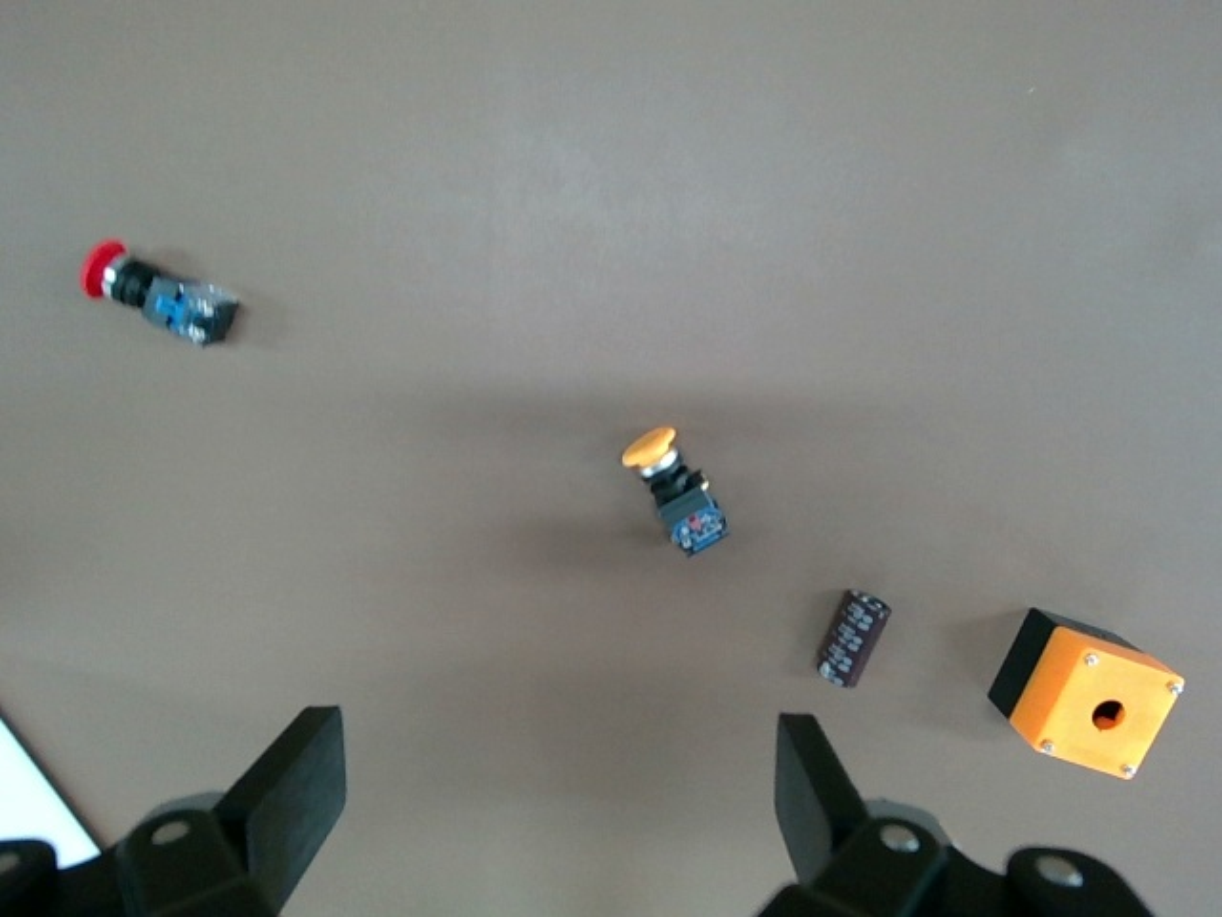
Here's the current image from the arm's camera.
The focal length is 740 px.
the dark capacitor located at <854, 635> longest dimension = 6.4 centimeters
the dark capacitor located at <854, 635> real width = 3.1 centimeters
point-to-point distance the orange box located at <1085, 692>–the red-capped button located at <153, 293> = 62.9 centimeters
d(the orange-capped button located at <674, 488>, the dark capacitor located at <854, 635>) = 16.1 centimeters
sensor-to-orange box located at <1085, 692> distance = 46.9 centimeters
